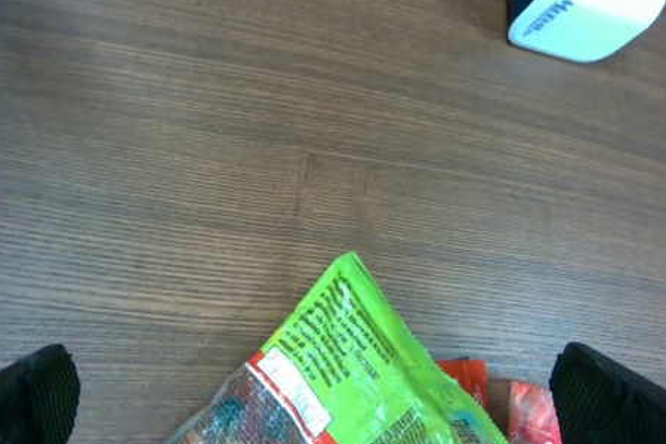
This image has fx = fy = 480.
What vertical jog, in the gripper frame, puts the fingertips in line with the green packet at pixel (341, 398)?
Down: 11.1 cm.
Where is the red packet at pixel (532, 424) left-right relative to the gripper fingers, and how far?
Right: 11.6 cm.
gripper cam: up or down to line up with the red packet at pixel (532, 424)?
Down.
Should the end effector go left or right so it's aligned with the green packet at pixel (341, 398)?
Right.
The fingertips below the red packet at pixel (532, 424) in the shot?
No.
